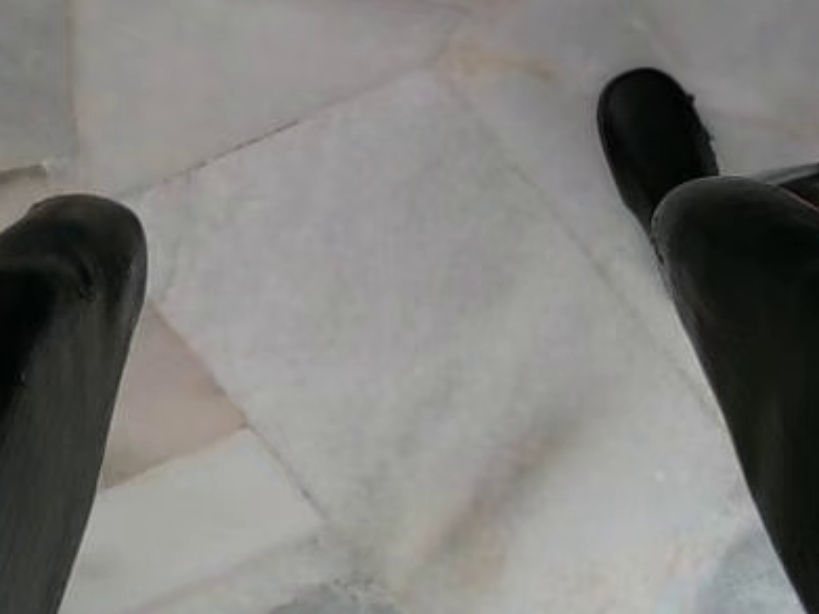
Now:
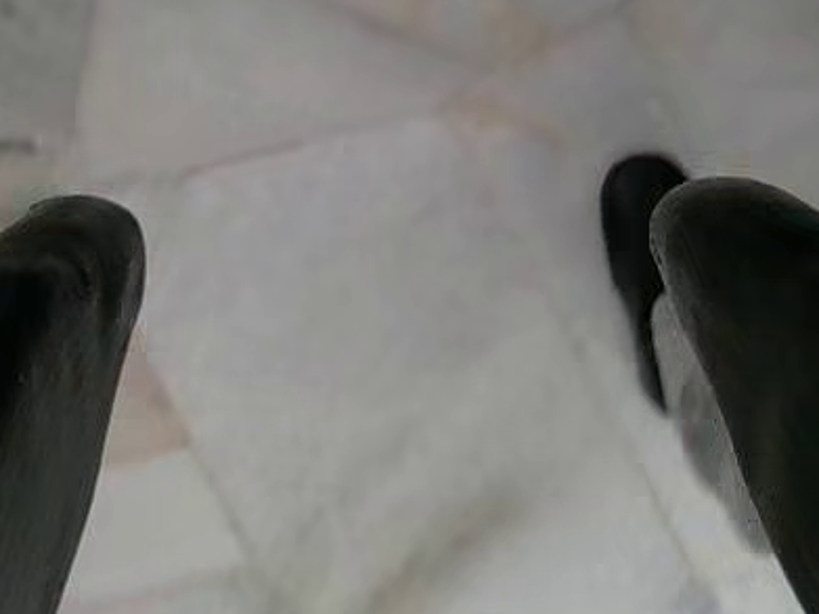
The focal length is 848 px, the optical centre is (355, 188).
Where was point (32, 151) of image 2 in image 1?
[42, 175]
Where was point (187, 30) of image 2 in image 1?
[165, 30]
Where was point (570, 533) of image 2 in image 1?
[624, 444]
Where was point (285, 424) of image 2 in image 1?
[335, 390]
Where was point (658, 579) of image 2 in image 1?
[715, 472]
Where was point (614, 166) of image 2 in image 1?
[606, 87]
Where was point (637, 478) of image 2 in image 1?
[679, 382]
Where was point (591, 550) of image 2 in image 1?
[646, 456]
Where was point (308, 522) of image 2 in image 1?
[374, 477]
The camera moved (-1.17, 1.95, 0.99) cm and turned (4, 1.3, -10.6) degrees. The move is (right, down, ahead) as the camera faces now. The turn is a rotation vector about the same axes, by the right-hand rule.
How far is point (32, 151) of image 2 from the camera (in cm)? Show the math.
In image 1: (42, 175)
Lens distortion: small
With the camera's turn undone = (42, 175) rotated by (-4, -1.3, 10.6) degrees = (23, 174)
Disparity in y = 174 - 151 = 23 px
Pixels from centre = 174 - 188 = -14 px
Depth = (focal length × move down - pixels from centre × move ahead) / disparity = (848 × 1.95 - (-14) × 0.99) / 23 = (1653.6 - (-13.86)) / 23 = 1667.46 / 23 = 72.5 cm
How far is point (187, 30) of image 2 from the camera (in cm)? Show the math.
In image 1: (165, 30)
Lens distortion: small
With the camera's turn undone = (165, 30) rotated by (-4, -1.3, 10.6) degrees = (174, 56)
Disparity in y = 56 - 30 = 26 px
Pixels from centre = 56 - 188 = -132 px
Depth = (focal length × move down - pixels from centre × move ahead) / disparity = (848 × 1.95 - (-132) × 0.99) / 26 = (1653.6 - (-130.68)) / 26 = 1784.28 / 26 = 68.6 cm
